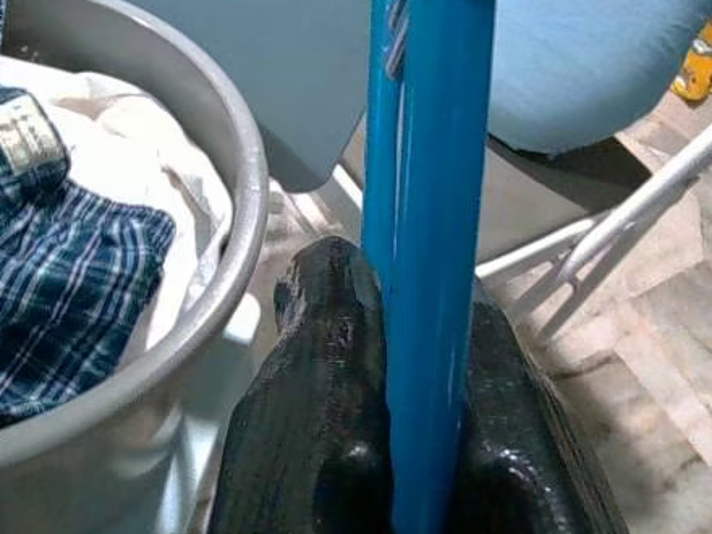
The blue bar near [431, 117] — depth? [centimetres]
I'd estimate 5.7 centimetres.

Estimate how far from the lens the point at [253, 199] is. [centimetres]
About 34.4 centimetres from the camera.

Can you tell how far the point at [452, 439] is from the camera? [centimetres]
The camera is 6.2 centimetres from the point at [452, 439].

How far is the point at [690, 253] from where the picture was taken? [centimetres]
127.5 centimetres or so.

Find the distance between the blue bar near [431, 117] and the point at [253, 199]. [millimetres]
My estimate is 294 millimetres.

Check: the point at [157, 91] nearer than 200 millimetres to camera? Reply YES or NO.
NO

